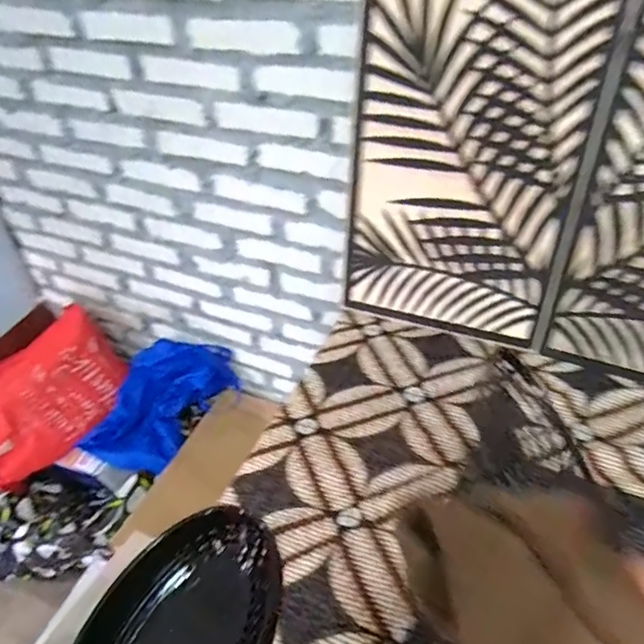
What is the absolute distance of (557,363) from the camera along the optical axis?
2.577ft

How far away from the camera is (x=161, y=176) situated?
3.496 ft

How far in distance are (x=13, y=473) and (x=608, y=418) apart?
119.7 centimetres

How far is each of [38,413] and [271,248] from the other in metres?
0.659

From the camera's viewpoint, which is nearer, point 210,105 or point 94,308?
point 210,105

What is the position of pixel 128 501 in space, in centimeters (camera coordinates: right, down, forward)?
(-43.6, 40.4, 123.2)

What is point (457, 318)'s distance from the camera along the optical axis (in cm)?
81.1

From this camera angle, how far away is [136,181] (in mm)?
1096

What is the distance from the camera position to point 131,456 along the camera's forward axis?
1.278 m

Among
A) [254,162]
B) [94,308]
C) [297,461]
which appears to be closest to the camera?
[297,461]

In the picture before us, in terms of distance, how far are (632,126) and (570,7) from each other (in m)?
0.150

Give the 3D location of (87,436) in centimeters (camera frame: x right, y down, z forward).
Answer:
(-54.9, 26.7, 127.8)

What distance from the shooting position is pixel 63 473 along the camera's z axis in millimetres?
1306

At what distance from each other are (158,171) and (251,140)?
22.9cm

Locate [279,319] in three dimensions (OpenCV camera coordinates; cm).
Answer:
(-9.1, -0.6, 118.7)

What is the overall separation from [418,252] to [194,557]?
509mm

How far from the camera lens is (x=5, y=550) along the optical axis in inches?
49.00

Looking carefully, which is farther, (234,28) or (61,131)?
(61,131)

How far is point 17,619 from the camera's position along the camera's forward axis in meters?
1.372

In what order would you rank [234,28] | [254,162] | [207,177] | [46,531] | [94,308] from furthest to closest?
[94,308], [46,531], [207,177], [254,162], [234,28]

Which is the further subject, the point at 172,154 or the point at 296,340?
the point at 296,340

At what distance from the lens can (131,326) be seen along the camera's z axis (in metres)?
1.455

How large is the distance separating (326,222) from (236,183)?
19.5 cm
